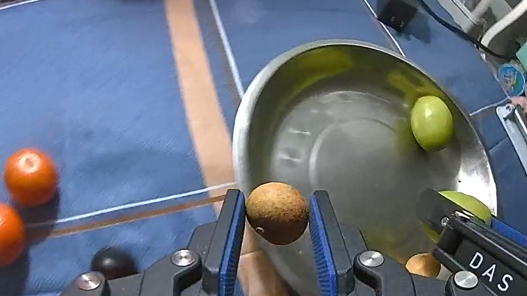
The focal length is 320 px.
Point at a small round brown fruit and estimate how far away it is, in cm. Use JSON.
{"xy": [278, 212], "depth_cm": 11.4}
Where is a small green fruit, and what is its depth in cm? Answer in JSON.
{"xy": [431, 116], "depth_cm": 25.2}
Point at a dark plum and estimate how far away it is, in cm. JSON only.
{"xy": [113, 263], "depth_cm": 13.9}
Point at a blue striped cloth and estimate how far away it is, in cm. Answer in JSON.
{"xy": [88, 73], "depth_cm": 21.7}
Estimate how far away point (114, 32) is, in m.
0.245
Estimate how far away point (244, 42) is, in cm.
27.7
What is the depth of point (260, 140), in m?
0.212
